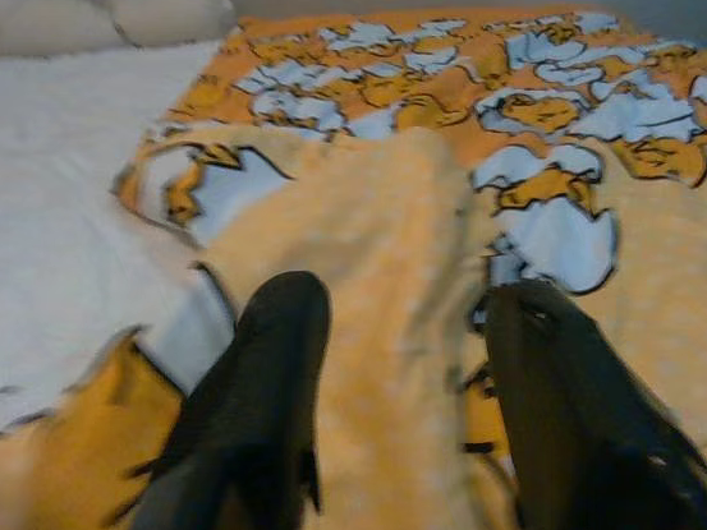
Who is nearer to the camera, the spot at column 193, row 236 or the spot at column 154, row 170? the spot at column 193, row 236
Distance from camera to the spot at column 50, row 95 minus distance to the spot at column 148, row 273: what is it? 18.4 inches
For the spot at column 643, row 181 and the spot at column 684, row 447, which is farther from the camera? the spot at column 643, row 181
Distance of the spot at column 381, row 360 from the lens? 11.8 inches
I need the actual distance from the spot at column 154, row 170 to the spot at column 148, row 273, not the on-screen one. 4.4 inches
